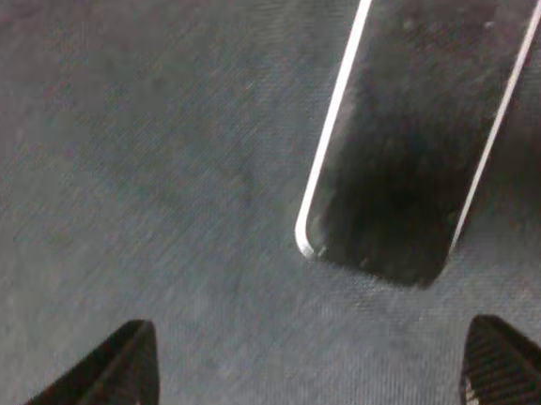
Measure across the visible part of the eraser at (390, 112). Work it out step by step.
Physical size ≈ 6.1 cm
Opposite edges: (332, 94), (492, 145)
Size in pixels = √((492 − 332)² + (145 − 94)²) = 168 px
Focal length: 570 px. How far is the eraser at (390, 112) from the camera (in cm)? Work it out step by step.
Depth = focal length × physical size ÷ size in pixels = 570 × 6.1 ÷ 168 = 20.7 cm
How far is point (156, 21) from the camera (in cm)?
23.3
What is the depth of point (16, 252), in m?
0.268
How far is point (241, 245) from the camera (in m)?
0.246
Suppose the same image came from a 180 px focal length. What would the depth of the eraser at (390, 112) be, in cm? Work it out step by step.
Depth = focal length × physical size ÷ size in pixels = 180 × 6.1 ÷ 168 = 6.5 cm
